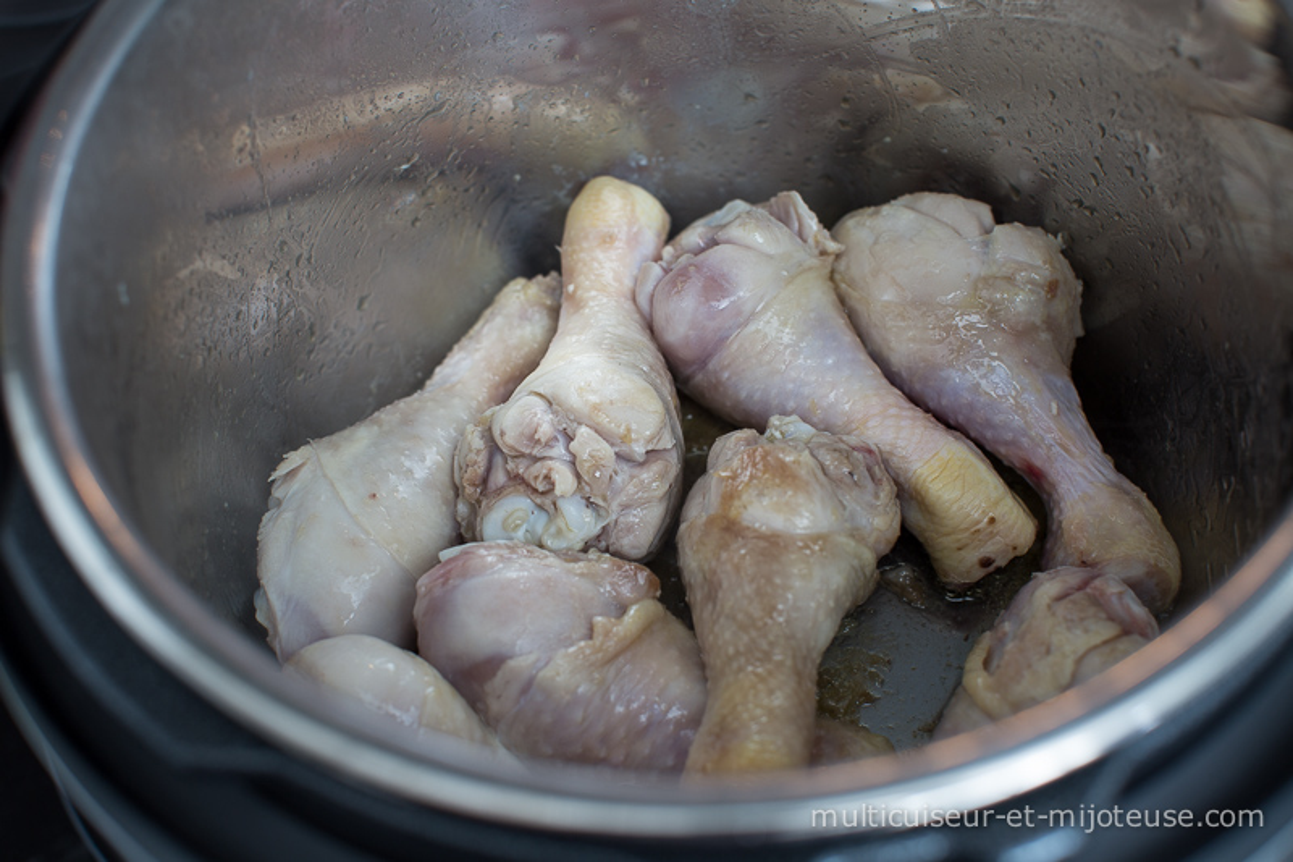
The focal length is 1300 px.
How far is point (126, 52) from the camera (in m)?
0.26
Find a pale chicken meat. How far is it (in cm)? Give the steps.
Pixel: (579, 659)
Endpoints: (421, 594), (886, 752)
Size in the image = √((886 - 421)² + (752 - 594)²) = 491 px
Real size ≈ 10.7 cm
Distance = focal length · real size / size in the image = 1300 · 10.7 / 491 = 28.3 cm
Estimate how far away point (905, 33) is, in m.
0.35
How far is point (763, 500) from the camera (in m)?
0.29
